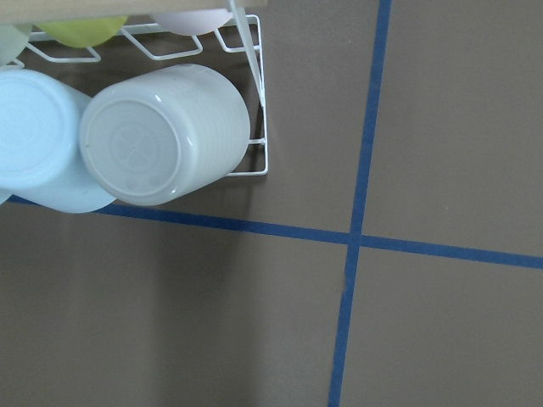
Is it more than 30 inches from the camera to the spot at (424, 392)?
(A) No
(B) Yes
(A) No
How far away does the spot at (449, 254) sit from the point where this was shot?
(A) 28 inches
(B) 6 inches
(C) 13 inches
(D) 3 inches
(C) 13 inches
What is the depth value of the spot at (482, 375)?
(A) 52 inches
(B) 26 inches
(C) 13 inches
(C) 13 inches
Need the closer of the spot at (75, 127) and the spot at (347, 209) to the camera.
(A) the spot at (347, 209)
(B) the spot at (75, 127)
(B) the spot at (75, 127)
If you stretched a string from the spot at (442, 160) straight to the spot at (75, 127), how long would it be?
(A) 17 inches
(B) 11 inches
(B) 11 inches
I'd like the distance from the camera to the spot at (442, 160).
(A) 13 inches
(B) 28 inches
(A) 13 inches
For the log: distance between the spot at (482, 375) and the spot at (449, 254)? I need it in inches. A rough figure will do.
4 inches
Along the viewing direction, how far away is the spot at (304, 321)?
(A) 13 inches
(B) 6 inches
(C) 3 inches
(A) 13 inches
